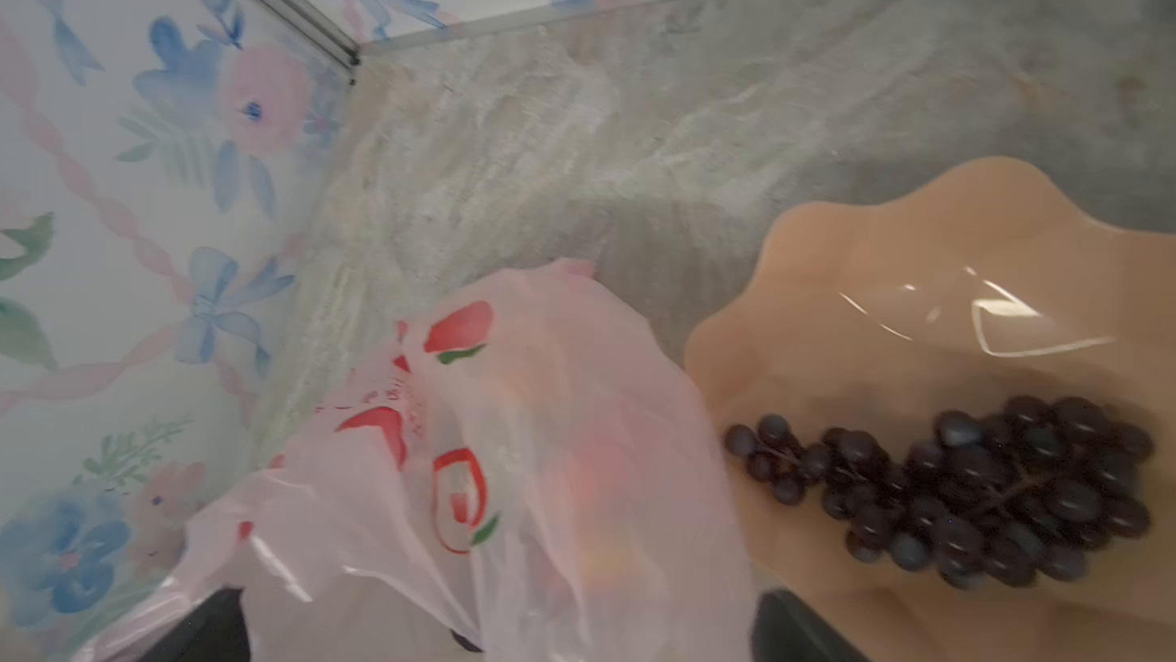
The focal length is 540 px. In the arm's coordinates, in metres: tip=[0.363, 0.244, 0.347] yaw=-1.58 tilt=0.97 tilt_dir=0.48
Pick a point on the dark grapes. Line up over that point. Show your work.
Dark grapes: at (981, 489)
Going straight down, the gripper lands at: (780, 559)
Error right in the image: about 0.098 m
Error up in the image: about 0.034 m
Image right, in the arm's axes = (cos(yaw), sin(yaw)) = (cos(-1.58), sin(-1.58)) = (-0.009, -1.000)
Image up, in the arm's axes = (-sin(yaw), cos(yaw)) = (1.000, -0.009)
Move = error right * image right + error up * image up = 0.098 * (-0.009, -1.000) + 0.034 * (1.000, -0.009) = (0.033, -0.098) m
Goal = tip + move = (0.363, 0.244) + (0.033, -0.098) = (0.396, 0.146) m
Distance to move = sqrt(0.033^2 + (-0.098)^2) = 0.103 m
Lined up to begin with (within 0.02 m)? 0.103 >= 0.02, so no
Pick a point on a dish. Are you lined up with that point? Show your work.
Dish: at (941, 296)
Going straight down, the gripper lands at: (780, 559)
Error right in the image: about 0.105 m
Error up in the image: about 0.139 m
Image right, in the arm's axes = (cos(yaw), sin(yaw)) = (cos(-1.58), sin(-1.58)) = (-0.009, -1.000)
Image up, in the arm's axes = (-sin(yaw), cos(yaw)) = (1.000, -0.009)
Move = error right * image right + error up * image up = 0.105 * (-0.009, -1.000) + 0.139 * (1.000, -0.009) = (0.138, -0.106) m
Goal = tip + move = (0.363, 0.244) + (0.138, -0.106) = (0.501, 0.138) m
Distance to move = sqrt(0.138^2 + (-0.106)^2) = 0.174 m
Lined up (within 0.02 m)? 0.174 >= 0.02, so no
